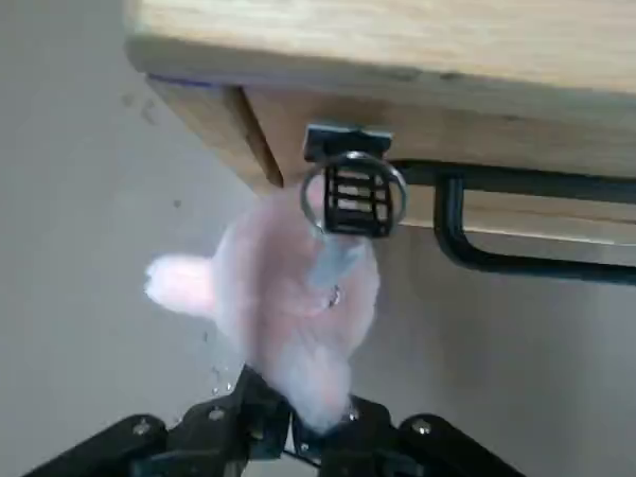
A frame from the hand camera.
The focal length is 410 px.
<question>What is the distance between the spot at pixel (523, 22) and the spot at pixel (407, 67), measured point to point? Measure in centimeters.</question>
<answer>1.9 cm</answer>
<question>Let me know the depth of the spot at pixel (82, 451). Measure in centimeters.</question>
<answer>8.6 cm</answer>
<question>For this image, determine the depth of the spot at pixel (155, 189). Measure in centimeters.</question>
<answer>38.7 cm</answer>
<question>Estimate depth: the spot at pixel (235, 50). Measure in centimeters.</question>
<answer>6.1 cm</answer>
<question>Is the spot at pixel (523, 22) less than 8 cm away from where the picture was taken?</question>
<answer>Yep</answer>
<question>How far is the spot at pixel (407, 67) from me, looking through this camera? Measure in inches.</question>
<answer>2.4 in</answer>
